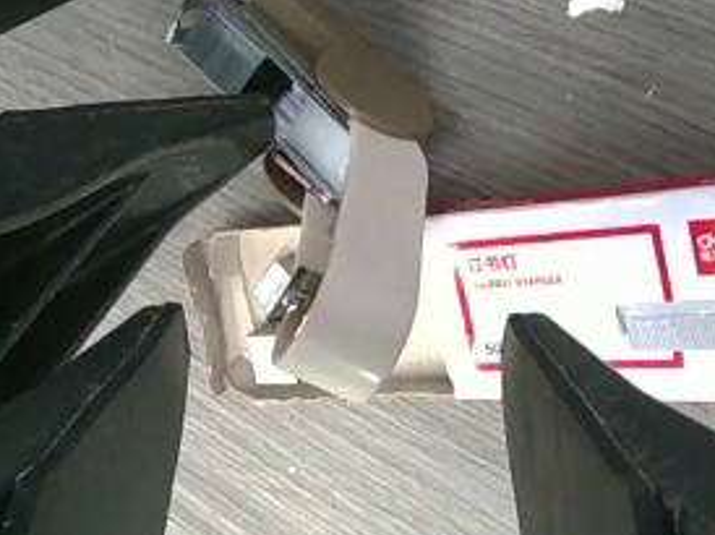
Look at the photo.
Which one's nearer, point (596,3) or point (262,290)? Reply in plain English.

In the depth comparison of point (596,3) and point (262,290), the closer one is point (596,3).

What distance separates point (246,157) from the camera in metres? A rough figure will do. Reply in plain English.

The camera depth at point (246,157) is 0.20 meters.

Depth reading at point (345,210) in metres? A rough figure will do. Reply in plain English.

The camera sees point (345,210) at a depth of 0.17 meters.

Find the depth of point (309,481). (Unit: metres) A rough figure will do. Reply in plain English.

Looking through the camera, point (309,481) is about 0.26 meters away.

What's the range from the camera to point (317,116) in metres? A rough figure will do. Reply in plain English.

The z-distance from the camera to point (317,116) is 0.20 meters.

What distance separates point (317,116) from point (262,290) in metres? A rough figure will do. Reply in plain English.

Between point (317,116) and point (262,290), the distance is 0.06 meters.

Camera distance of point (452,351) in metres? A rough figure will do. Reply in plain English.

Point (452,351) is at a depth of 0.21 meters.

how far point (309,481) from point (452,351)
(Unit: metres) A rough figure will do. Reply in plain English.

As the crow flies, point (309,481) to point (452,351) is 0.07 meters.

